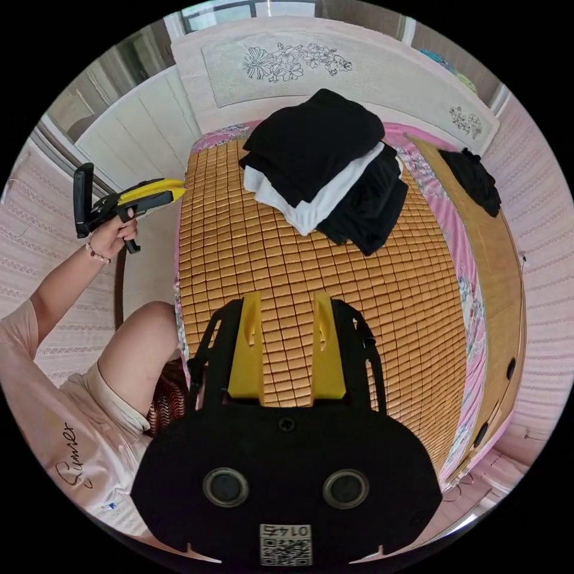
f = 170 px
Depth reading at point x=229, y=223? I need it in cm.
51.6
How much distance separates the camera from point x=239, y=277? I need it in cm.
48.6
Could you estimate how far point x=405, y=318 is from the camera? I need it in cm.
46.0
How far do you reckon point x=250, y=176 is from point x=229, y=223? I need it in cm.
17.1
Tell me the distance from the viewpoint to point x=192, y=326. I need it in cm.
46.7
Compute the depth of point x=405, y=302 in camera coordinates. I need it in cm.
46.7
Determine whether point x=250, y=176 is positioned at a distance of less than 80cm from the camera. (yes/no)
yes
